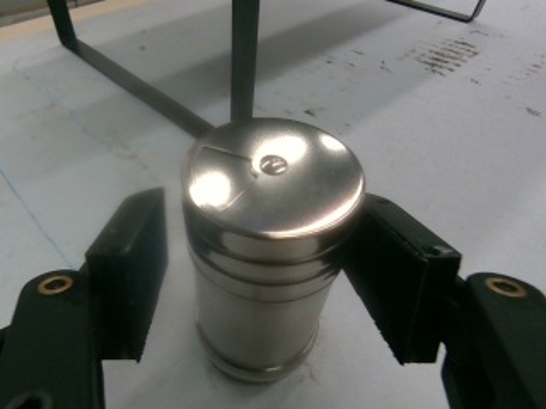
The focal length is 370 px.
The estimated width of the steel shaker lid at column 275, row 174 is 34 millimetres.
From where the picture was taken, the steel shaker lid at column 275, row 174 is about 71 millimetres away.
